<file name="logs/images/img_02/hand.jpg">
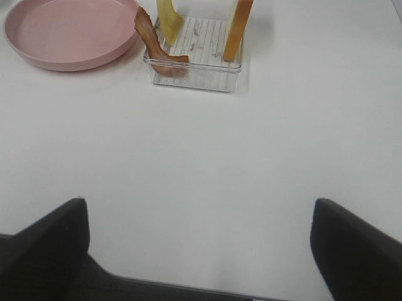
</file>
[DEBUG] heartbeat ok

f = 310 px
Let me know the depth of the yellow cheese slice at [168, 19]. 49 centimetres.
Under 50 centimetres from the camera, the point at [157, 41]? Yes
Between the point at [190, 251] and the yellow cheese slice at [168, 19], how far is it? It's about 35 centimetres.
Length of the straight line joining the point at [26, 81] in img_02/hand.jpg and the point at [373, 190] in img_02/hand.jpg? About 47 centimetres.
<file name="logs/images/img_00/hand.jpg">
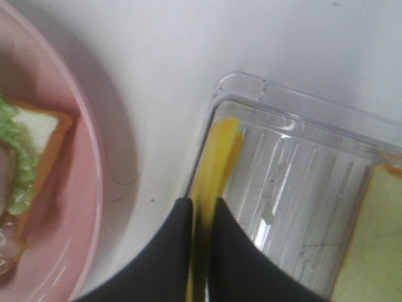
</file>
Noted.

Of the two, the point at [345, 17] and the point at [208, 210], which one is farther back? I think the point at [345, 17].
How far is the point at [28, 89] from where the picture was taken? 16 centimetres from the camera.
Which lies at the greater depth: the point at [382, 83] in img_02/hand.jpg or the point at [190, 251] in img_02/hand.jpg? Looks like the point at [382, 83] in img_02/hand.jpg.
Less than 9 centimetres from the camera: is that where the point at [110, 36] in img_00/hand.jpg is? No
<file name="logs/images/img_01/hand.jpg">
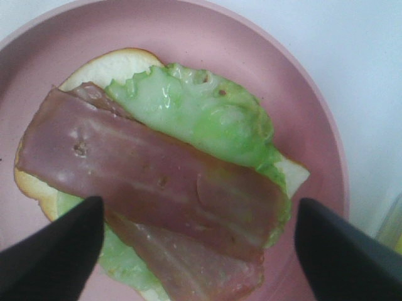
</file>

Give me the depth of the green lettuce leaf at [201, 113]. Roughly 16 centimetres from the viewpoint.
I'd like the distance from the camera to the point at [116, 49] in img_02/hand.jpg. The camera is 45 centimetres from the point at [116, 49] in img_02/hand.jpg.
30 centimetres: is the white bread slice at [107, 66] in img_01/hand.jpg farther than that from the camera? No
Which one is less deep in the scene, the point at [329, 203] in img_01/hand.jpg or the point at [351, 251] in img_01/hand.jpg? Pretty sure it's the point at [351, 251] in img_01/hand.jpg.
